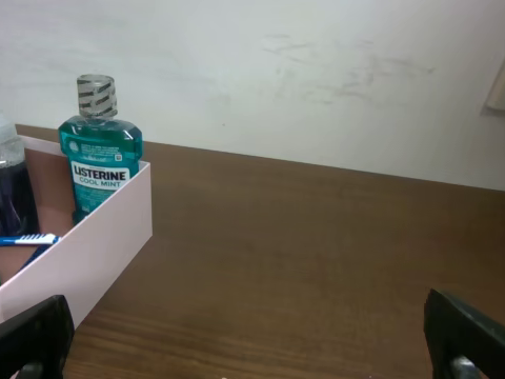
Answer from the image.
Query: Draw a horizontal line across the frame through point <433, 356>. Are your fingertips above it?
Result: yes
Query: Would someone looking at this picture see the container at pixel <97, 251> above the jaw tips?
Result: yes
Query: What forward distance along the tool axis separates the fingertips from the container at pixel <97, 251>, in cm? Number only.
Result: 16.4
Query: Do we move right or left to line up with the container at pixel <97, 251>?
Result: left
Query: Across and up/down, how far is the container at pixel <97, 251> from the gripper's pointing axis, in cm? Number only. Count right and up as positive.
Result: [-11.6, -9.4]
